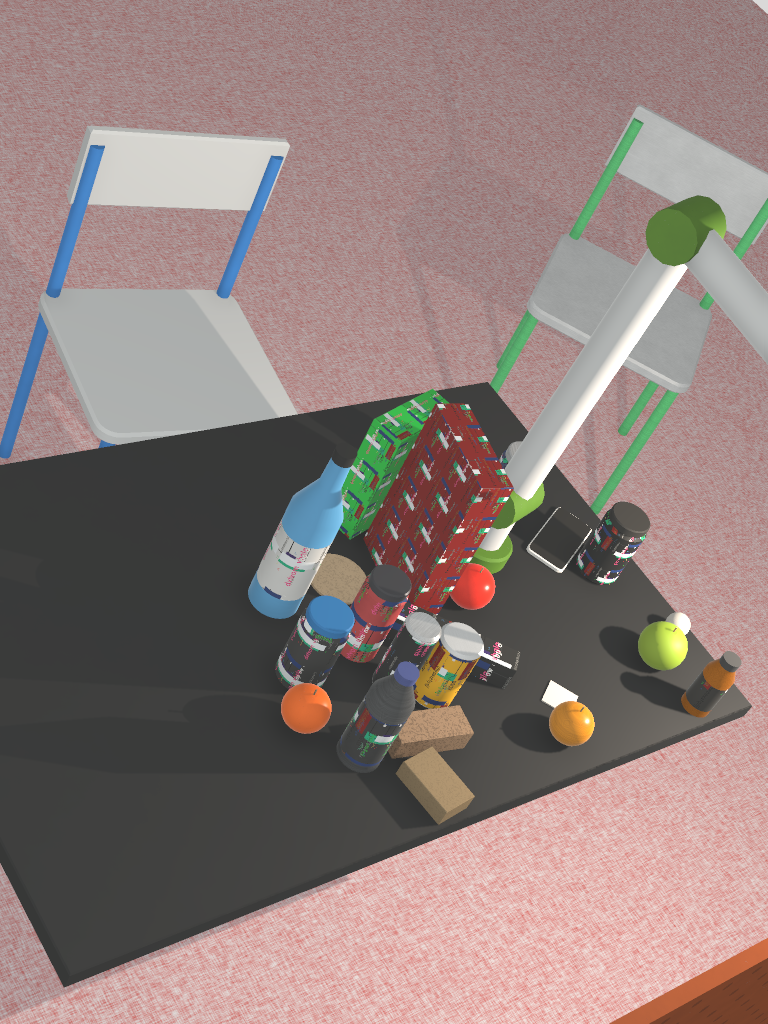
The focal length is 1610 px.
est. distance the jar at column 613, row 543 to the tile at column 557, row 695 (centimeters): 29
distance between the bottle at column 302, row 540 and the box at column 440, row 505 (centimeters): 22
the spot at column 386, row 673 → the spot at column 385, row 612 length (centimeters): 9
